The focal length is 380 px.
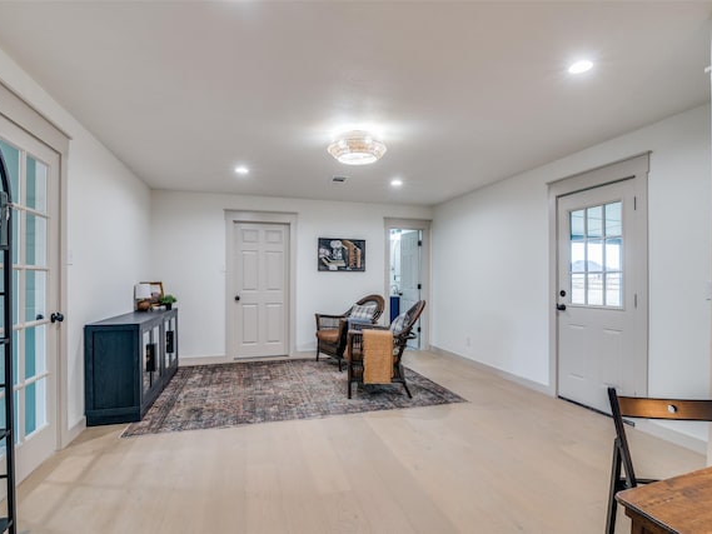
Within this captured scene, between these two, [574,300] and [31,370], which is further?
[574,300]

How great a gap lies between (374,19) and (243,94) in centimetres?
110

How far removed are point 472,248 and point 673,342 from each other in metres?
2.67

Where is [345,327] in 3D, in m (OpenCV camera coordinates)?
(-0.13, 0.78, 4.90)

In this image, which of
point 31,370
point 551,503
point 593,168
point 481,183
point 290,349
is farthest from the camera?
point 290,349

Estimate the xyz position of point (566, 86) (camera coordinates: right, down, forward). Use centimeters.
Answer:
(129, -111, 230)

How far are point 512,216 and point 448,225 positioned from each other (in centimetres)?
142

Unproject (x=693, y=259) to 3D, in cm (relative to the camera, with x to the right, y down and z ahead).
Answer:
(239, -5, 263)

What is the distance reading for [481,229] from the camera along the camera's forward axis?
16.4ft

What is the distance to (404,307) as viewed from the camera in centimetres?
671

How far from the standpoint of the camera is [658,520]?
32.7 inches

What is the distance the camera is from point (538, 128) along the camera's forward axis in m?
2.96

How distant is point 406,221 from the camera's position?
6228 mm

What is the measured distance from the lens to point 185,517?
6.34 feet

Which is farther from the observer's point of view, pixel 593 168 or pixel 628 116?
pixel 593 168

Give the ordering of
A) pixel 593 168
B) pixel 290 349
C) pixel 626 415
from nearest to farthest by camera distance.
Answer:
pixel 626 415 < pixel 593 168 < pixel 290 349

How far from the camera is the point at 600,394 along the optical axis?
3.34 meters

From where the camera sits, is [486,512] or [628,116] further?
[628,116]

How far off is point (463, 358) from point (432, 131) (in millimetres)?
3397

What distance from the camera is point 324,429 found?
3015mm

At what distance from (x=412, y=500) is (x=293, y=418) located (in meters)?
1.46

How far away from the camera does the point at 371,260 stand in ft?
19.8

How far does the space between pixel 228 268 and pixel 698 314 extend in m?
5.06
